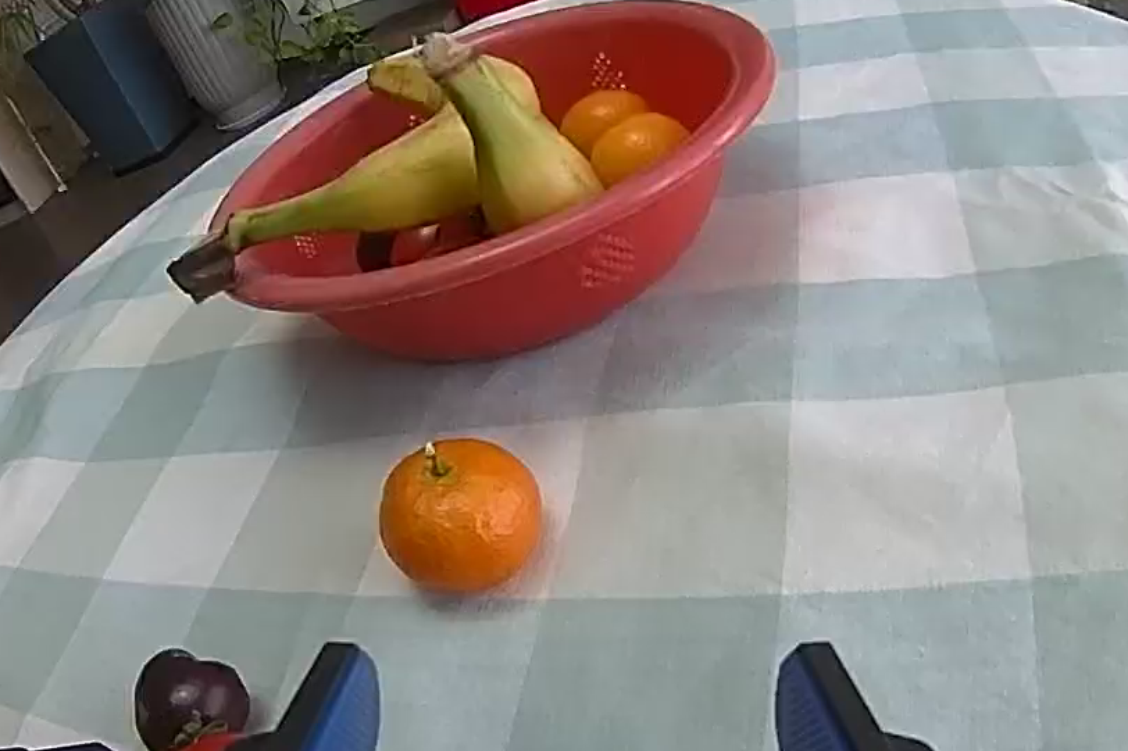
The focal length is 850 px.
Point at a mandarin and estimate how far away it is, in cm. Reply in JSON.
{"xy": [461, 518], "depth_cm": 18.4}
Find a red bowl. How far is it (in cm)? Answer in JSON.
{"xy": [570, 286], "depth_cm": 22.6}
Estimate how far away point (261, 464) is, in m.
0.263
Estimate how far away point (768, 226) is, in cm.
26.5
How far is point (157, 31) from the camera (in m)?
1.977
